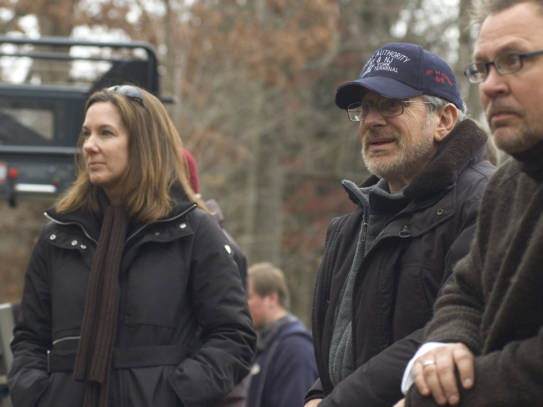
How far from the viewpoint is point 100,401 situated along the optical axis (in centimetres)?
623

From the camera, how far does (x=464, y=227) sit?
5.04 metres

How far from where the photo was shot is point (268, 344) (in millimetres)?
11016

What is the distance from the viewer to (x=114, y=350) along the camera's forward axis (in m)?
6.40

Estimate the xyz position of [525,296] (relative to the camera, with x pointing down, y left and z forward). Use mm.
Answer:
(222, -604, 3621)

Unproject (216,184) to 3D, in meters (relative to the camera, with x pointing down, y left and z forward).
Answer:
(-0.28, 0.84, 23.29)

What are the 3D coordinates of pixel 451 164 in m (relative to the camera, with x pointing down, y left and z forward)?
(-0.14, -0.63, 5.32)

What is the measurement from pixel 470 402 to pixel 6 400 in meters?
5.65

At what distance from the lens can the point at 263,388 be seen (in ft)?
34.8

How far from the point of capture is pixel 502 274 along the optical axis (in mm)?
3793

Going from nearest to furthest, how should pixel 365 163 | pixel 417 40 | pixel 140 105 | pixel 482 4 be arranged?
pixel 482 4 → pixel 365 163 → pixel 140 105 → pixel 417 40

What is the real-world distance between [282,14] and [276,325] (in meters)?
14.5

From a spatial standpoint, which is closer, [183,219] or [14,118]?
[183,219]

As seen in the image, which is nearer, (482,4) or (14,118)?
(482,4)

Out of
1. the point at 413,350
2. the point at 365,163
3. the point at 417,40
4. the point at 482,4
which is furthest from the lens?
the point at 417,40

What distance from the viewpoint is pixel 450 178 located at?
5.28 m

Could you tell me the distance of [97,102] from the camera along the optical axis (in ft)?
23.9

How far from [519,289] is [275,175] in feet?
82.0

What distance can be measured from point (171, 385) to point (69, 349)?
55 centimetres

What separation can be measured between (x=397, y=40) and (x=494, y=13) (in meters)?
26.2

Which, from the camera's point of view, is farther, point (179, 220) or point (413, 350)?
point (179, 220)

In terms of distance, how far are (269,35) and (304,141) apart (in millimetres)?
7820

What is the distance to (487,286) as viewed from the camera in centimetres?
398
